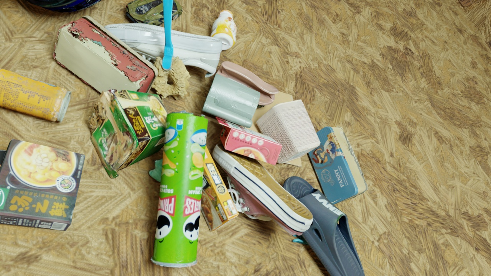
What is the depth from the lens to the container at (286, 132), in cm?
77.9
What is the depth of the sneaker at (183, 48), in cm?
74.3
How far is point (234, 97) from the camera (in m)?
0.686
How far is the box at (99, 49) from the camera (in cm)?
63.7
